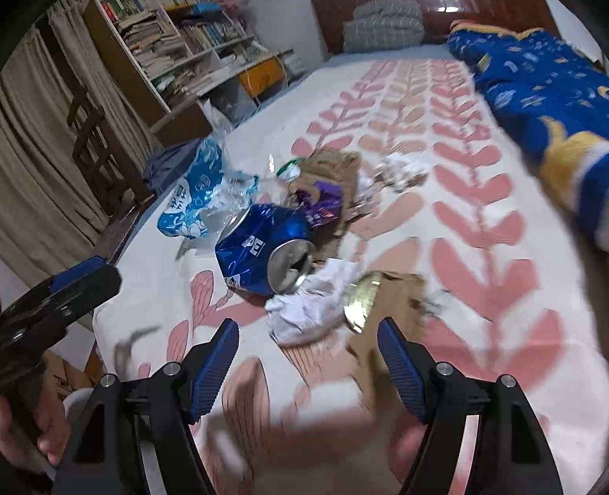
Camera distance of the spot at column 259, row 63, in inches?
46.0 in
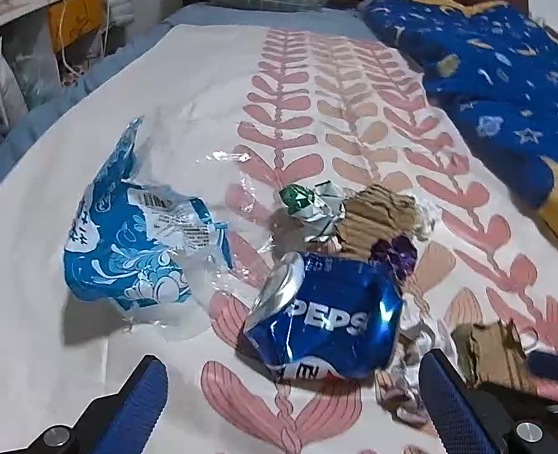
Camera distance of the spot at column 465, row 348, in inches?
9.7 in
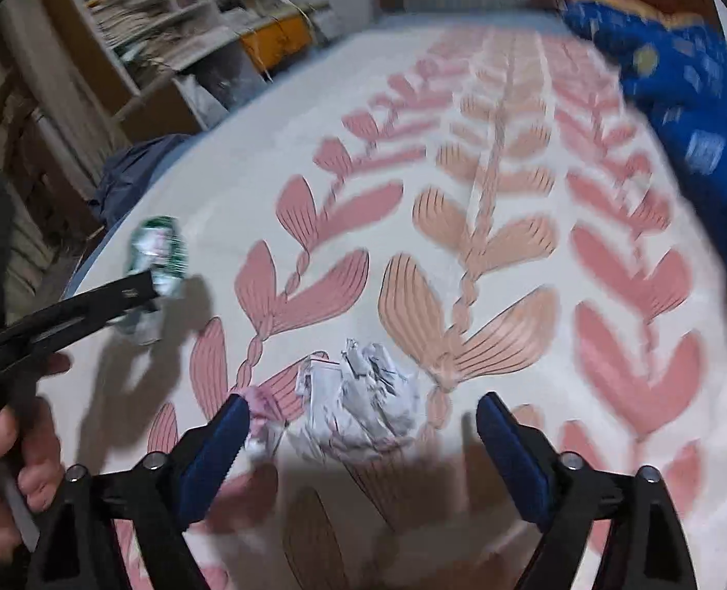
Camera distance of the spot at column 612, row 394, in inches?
4.7 in
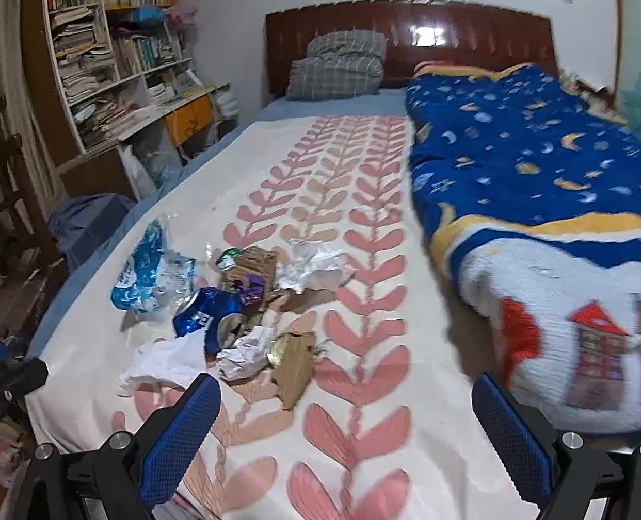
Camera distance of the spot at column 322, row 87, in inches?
55.8 in
